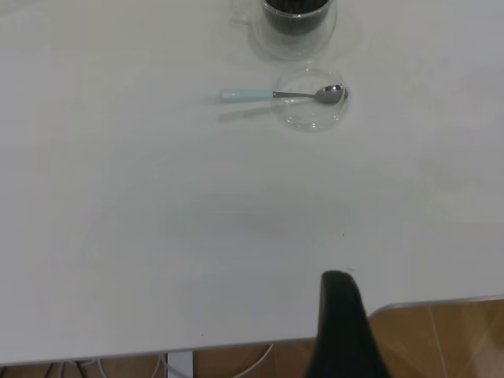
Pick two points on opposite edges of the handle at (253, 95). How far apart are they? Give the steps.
Physical size ≈ 6.2 cm
Endpoints: (220, 95), (272, 95)
Size in the image = 272 - 220 = 52 px
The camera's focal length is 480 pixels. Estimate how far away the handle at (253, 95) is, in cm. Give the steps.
Distance from the camera = focal length · physical size / size in the image = 480 · 6.2 / 52 = 57.2 cm
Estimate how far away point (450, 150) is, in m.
0.529
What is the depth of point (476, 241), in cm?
48.3
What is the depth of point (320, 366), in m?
0.085
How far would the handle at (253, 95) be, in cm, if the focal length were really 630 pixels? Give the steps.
Distance from the camera = focal length · physical size / size in the image = 630 · 6.2 / 52 = 75.1 cm
